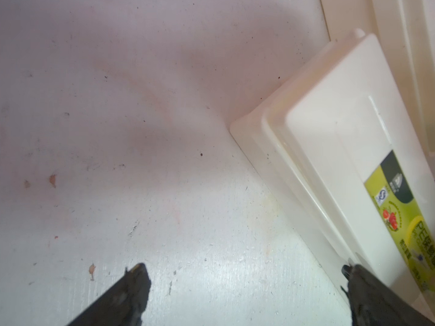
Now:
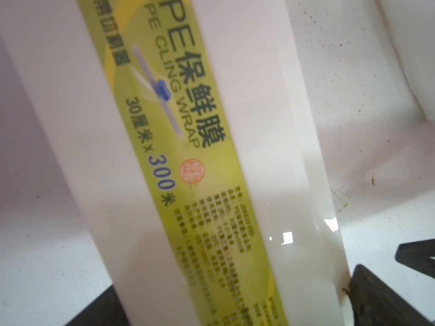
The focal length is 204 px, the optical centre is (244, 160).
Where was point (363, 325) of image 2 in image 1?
on the gripper
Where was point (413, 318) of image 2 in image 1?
on the gripper
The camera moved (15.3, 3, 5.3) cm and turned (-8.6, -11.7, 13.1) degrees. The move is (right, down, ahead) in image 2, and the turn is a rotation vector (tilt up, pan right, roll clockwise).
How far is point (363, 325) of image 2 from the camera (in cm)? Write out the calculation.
Match in image 1: it moves with the camera, so can't triangulate
Depth by eye ≈ 8.1 cm
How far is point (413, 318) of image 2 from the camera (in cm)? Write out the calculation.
Match in image 1: it moves with the camera, so can't triangulate
Depth by eye ≈ 6.2 cm
